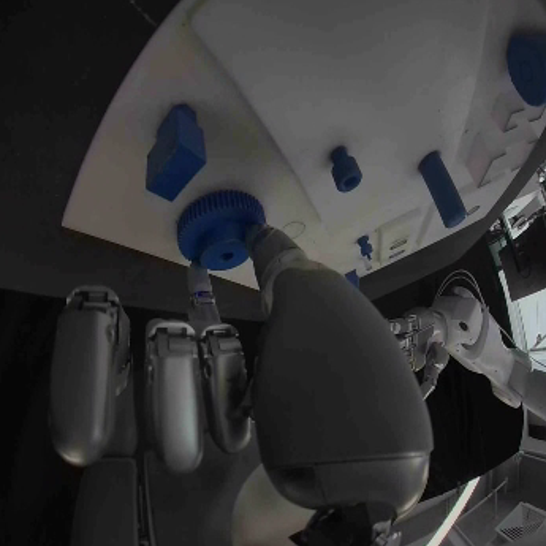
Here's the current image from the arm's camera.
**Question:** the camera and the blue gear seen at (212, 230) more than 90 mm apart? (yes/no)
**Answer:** Yes

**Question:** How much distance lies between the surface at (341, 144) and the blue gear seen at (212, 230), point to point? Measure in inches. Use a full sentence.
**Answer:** The estimated distance from the blue gear seen at (212, 230) to the surface at (341, 144) is 3 in.

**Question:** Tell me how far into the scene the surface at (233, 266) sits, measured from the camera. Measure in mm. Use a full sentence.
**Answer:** The range from the camera to the surface at (233, 266) is 151 mm.

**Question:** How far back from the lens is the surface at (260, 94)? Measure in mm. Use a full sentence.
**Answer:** The surface at (260, 94) sits 66 mm from the camera.

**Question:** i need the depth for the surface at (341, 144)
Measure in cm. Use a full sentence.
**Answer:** The z-distance from the camera to the surface at (341, 144) is 9 cm.

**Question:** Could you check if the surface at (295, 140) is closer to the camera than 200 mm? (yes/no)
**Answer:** Yes

